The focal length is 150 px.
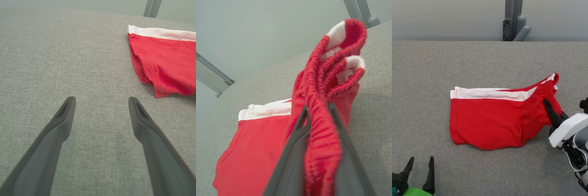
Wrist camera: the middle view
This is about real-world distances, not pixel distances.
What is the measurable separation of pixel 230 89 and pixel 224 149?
12.69 inches

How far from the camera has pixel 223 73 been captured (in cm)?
114.8

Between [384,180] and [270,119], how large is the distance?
194 millimetres

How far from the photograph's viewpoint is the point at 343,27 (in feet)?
0.366

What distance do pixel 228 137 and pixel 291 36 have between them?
525mm

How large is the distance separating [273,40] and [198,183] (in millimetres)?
631

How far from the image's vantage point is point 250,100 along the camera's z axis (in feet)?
1.356

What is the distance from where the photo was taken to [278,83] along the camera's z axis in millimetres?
371

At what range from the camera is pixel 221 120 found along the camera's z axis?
452 millimetres

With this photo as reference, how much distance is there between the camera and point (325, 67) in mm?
107

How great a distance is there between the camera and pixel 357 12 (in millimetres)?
529

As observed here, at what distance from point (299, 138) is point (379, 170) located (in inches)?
4.22

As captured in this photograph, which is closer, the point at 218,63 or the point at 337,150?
the point at 337,150

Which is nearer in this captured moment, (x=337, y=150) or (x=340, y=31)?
(x=337, y=150)

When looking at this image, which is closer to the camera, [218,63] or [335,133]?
[335,133]

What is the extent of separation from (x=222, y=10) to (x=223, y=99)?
16.40 inches

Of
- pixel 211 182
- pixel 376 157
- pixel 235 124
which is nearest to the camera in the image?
pixel 376 157

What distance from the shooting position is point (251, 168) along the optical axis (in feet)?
0.745

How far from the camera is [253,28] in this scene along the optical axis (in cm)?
72.6

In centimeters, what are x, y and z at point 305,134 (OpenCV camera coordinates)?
(0.6, 1.8, 7.6)

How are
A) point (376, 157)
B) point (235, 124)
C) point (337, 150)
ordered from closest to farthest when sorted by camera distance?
point (337, 150) → point (376, 157) → point (235, 124)

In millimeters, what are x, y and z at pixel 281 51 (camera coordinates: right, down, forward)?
(-63, -241, 794)

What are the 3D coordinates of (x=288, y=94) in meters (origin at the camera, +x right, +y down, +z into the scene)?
(-0.011, -0.008, 0.308)
